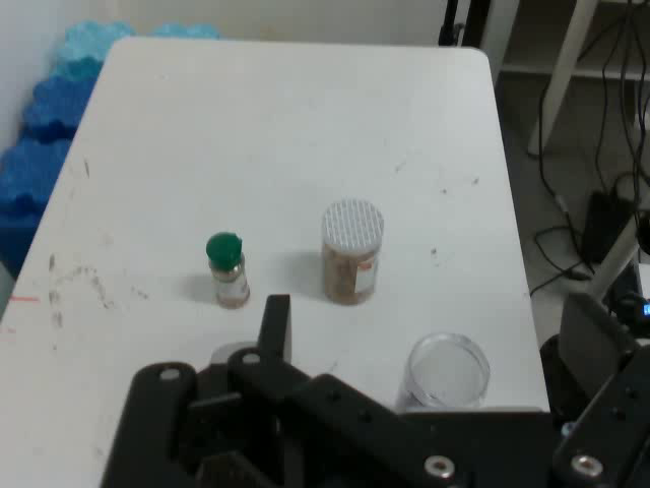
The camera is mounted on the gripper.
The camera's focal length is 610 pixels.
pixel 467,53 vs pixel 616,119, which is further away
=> pixel 616,119
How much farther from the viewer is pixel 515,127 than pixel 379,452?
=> 153.6 centimeters
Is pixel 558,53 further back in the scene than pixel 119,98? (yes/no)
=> yes
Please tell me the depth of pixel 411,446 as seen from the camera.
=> 9.9 centimeters
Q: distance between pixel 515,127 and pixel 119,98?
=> 109.1 centimeters
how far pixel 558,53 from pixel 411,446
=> 158.0 centimeters
